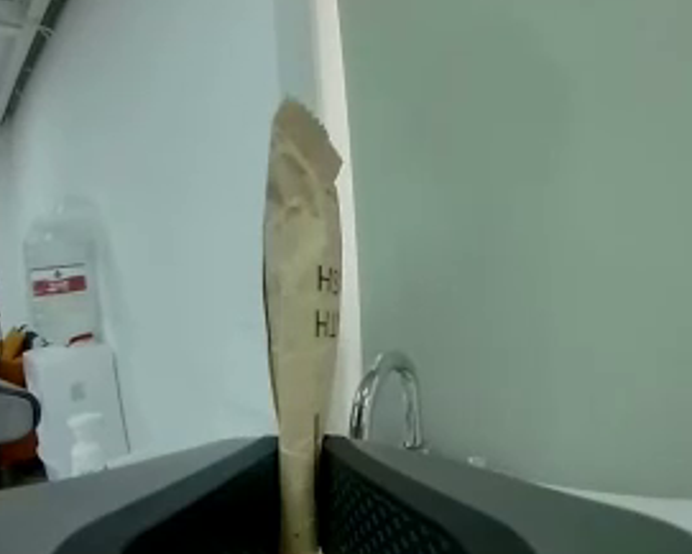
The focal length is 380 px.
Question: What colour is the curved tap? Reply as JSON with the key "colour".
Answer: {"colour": "silver"}

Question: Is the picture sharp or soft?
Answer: It's rather soft and slightly blurry, especially in the background.

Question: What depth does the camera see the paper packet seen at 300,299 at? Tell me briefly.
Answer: Roughly 108 mm from the viewpoint.

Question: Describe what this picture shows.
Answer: A dark gripper holds a slim paper packet upright in front of a pale wall and a grey-green panel, with a curved tap and some bottles in the background.

